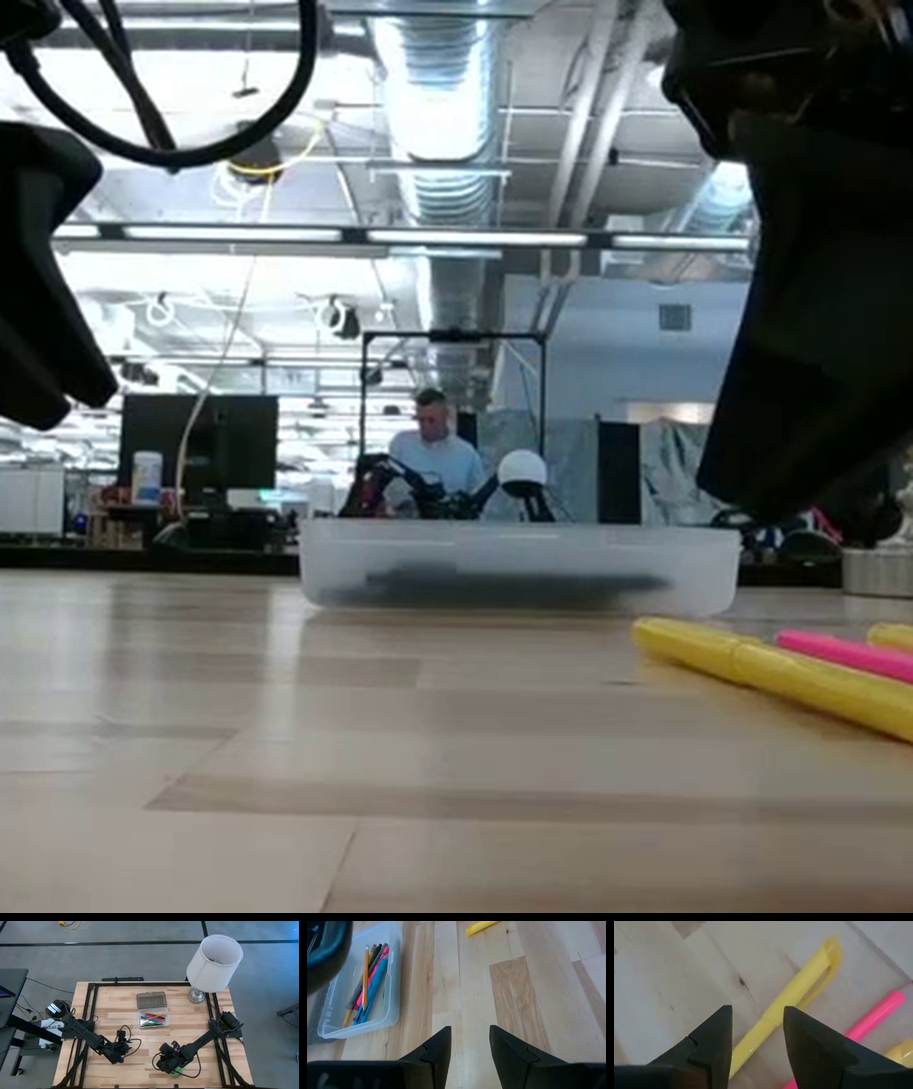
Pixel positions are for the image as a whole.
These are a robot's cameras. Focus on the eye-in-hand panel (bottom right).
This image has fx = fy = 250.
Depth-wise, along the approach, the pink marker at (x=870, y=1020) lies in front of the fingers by 1 in.
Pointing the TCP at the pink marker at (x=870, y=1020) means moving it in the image down.
